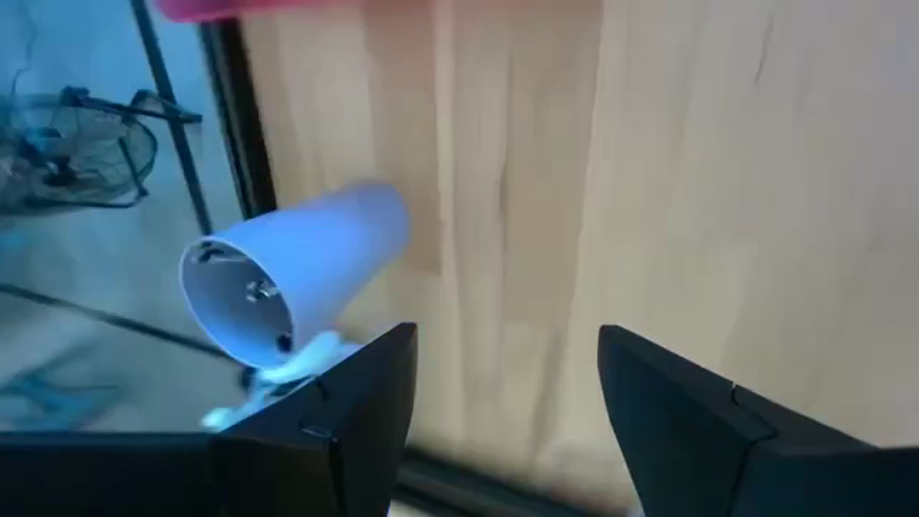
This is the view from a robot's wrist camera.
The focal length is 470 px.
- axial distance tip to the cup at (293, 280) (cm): 10.6
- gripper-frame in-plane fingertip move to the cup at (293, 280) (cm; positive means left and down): [+9.1, +2.7]
